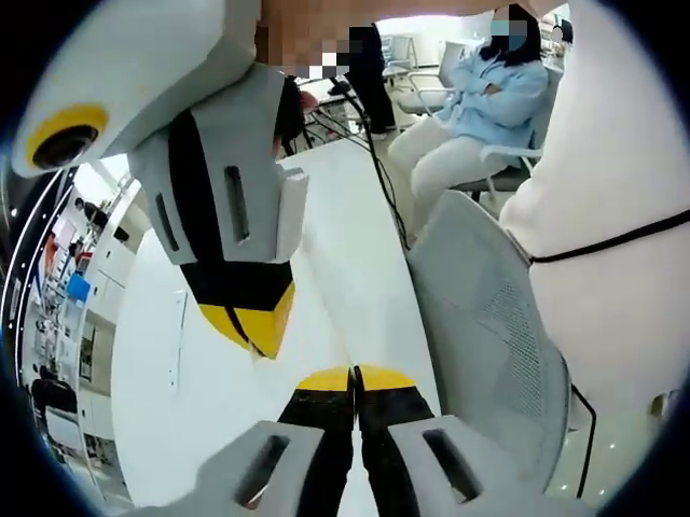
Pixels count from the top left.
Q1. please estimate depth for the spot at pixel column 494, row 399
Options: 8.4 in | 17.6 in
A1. 8.4 in

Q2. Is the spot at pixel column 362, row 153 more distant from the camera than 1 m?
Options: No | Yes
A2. No

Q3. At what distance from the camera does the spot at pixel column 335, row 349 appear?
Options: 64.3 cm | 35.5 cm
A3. 35.5 cm

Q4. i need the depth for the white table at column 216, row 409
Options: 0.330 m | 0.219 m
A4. 0.330 m

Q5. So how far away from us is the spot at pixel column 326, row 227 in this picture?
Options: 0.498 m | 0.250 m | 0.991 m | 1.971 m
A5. 0.498 m

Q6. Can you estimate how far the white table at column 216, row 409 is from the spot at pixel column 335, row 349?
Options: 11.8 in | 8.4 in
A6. 11.8 in

